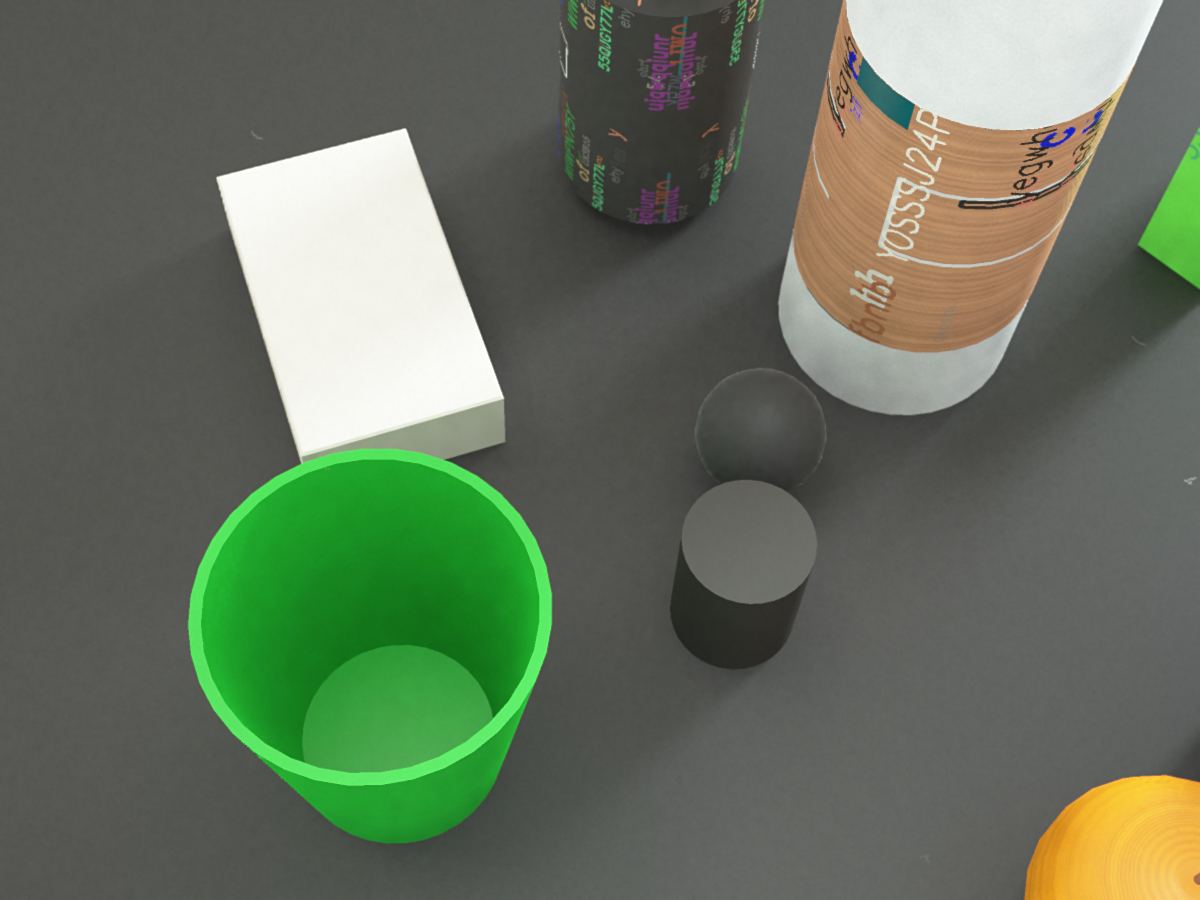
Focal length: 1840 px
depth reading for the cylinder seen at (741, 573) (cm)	51
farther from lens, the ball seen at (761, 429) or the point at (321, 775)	ball seen at (761, 429)
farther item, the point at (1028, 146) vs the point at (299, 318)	point at (299, 318)
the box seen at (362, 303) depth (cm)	57
